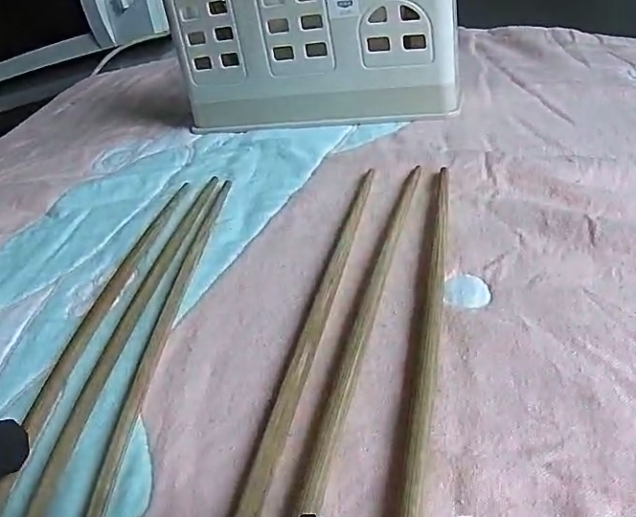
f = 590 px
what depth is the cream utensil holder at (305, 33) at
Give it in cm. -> Roughly 36.1 centimeters.
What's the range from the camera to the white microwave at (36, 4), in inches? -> Roughly 35.0 inches.
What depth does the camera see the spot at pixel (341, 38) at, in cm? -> Roughly 35.9 centimeters.
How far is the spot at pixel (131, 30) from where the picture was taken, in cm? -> Roughly 87.9 centimeters.
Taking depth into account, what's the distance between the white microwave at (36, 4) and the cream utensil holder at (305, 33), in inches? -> Roughly 30.9 inches.
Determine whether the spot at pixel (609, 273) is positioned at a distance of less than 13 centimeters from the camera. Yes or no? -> No.
